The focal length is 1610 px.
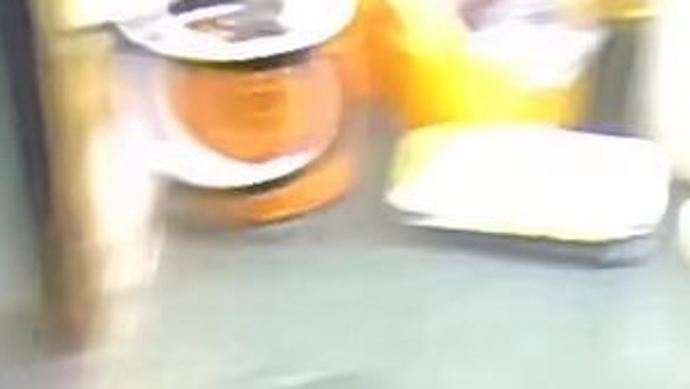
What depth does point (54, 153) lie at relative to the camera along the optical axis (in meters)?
0.614

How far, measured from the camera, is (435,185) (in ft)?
2.434

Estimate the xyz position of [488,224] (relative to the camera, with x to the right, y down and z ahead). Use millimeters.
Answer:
(65, 14, 728)

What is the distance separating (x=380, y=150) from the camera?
752 millimetres

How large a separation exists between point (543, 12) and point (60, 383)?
11.29 inches

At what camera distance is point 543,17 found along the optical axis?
0.767m

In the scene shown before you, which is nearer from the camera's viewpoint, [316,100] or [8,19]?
[8,19]

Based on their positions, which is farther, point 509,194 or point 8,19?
point 509,194

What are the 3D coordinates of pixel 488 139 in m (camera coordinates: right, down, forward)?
(0.068, -0.026, 0.762)

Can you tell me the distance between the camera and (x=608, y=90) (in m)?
0.796

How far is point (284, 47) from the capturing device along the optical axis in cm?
68.7

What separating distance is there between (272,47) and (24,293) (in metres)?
0.145

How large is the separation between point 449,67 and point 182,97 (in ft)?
0.462

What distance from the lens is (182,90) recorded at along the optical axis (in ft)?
2.320

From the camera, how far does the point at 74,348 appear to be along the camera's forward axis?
673 millimetres

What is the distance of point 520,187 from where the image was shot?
2.428 feet

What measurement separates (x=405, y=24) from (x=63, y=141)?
213 millimetres

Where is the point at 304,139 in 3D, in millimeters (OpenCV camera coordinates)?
(-17, -24, 706)

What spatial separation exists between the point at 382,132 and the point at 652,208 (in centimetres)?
13.2

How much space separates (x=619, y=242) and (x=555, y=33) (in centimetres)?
11.2
